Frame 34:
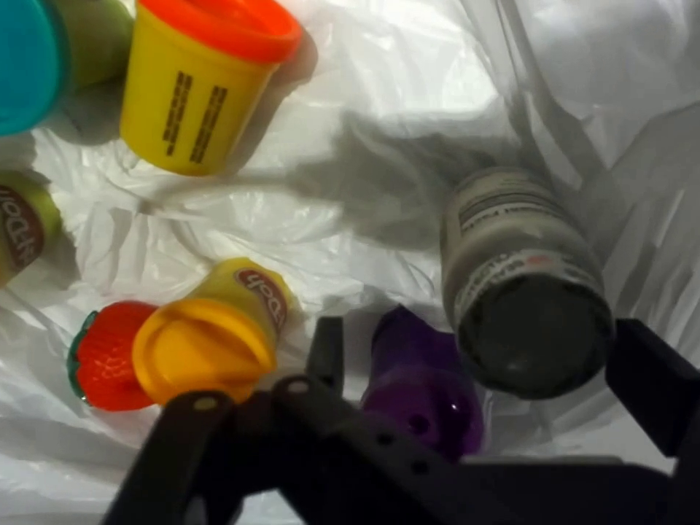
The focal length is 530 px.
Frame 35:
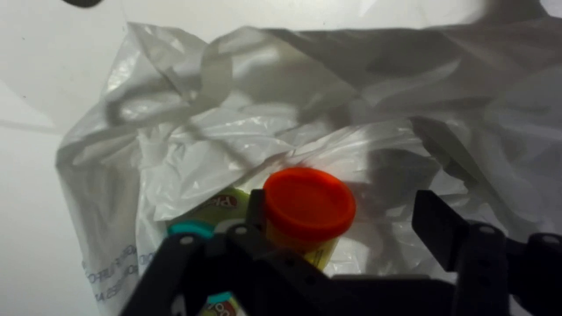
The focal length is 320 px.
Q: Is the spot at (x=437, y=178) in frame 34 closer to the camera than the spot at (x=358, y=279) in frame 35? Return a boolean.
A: false
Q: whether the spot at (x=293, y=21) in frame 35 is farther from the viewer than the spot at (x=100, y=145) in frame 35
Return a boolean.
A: true
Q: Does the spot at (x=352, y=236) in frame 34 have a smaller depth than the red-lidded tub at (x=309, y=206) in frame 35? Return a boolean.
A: false
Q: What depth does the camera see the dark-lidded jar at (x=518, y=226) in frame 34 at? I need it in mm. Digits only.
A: 147
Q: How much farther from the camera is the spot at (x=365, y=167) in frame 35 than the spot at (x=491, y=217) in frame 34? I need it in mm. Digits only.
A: 26
